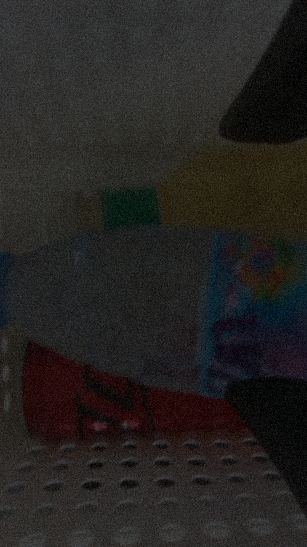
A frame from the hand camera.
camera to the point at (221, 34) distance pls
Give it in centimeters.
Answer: The camera is 14.8 centimetres from the point at (221, 34).
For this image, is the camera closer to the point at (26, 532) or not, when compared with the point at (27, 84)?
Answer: Yes.
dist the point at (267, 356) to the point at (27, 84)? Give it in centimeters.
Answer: I'd say 16.0 centimetres.
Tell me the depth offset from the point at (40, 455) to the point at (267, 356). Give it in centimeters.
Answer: Something like -2.7 centimetres.
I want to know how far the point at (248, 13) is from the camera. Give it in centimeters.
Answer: 13.7 centimetres or so.
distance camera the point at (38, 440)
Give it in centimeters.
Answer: About 20.6 centimetres.
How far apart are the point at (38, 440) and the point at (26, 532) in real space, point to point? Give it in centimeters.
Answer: roughly 6.5 centimetres
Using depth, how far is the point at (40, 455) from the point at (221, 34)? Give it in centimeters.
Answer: Just about 20.4 centimetres.
